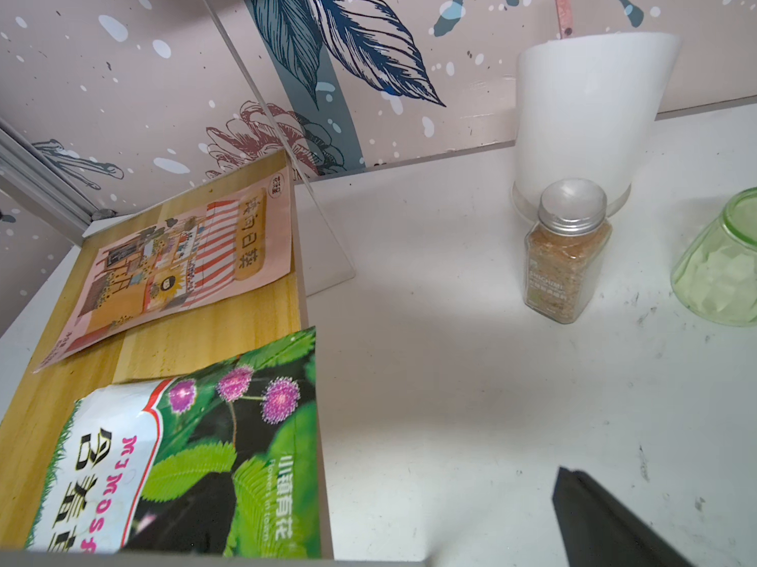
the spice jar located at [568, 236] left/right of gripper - Right
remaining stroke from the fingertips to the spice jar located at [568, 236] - 16.7 centimetres
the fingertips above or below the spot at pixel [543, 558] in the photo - Above
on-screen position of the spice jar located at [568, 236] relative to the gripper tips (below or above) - Above
